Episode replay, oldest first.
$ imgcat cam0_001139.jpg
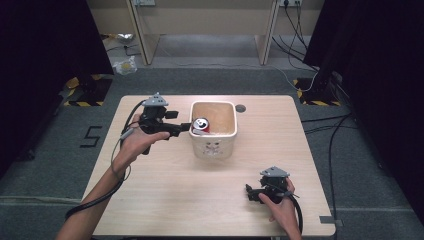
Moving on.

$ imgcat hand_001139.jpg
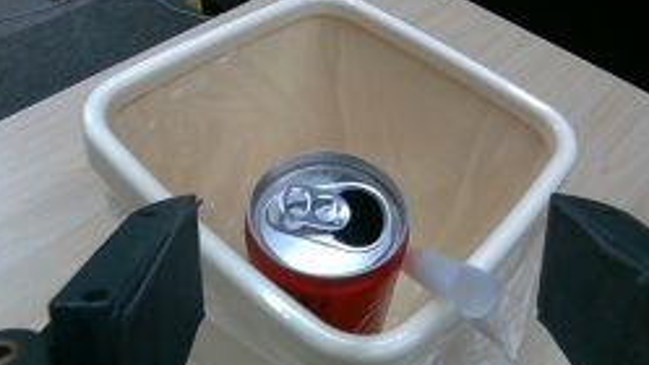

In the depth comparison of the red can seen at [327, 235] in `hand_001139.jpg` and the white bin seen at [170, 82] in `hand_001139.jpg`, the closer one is the red can.
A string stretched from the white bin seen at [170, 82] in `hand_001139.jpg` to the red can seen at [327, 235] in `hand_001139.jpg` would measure 10.9 cm.
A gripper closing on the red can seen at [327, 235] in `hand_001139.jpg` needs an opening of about 5.3 cm.
